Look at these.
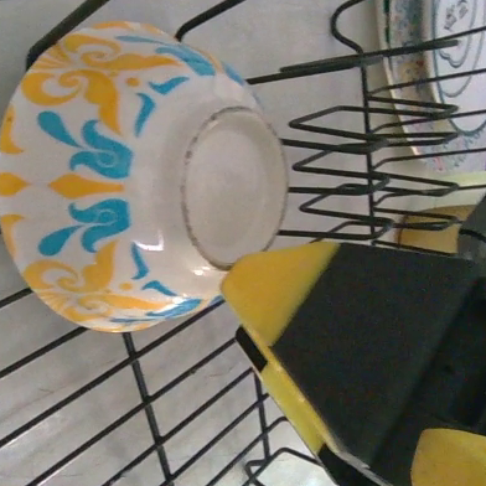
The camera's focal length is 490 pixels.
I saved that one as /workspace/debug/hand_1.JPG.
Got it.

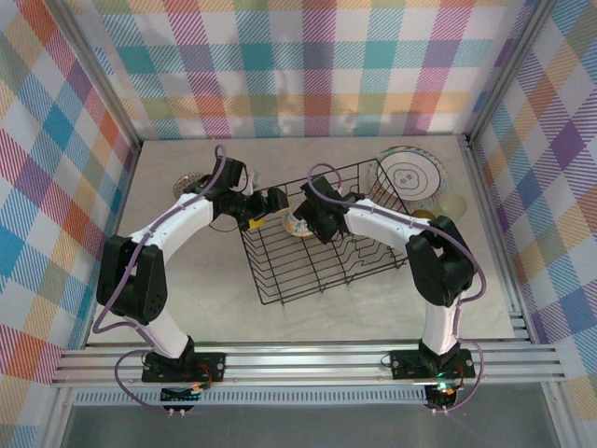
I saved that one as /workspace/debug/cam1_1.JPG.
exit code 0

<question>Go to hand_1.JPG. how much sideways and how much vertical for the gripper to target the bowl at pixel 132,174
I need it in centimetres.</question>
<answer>1.2 cm to the left and 3.6 cm up, then it's aligned.</answer>
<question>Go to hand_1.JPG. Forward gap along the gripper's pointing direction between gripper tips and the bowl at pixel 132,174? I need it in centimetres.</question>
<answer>That'd be 7.0 cm.</answer>
